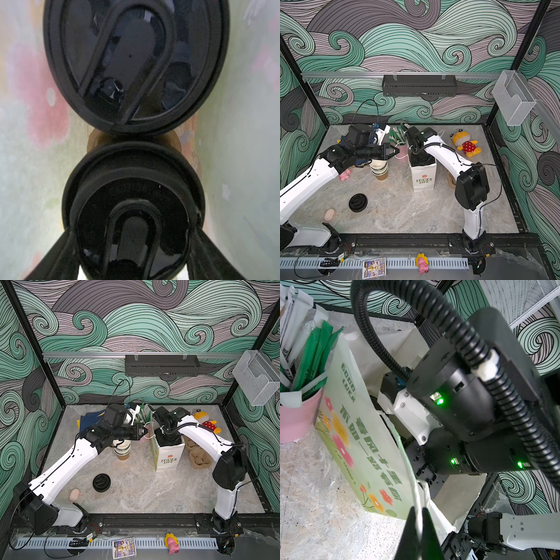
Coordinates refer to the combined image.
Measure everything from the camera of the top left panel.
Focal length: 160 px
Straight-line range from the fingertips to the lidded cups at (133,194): 33 mm.
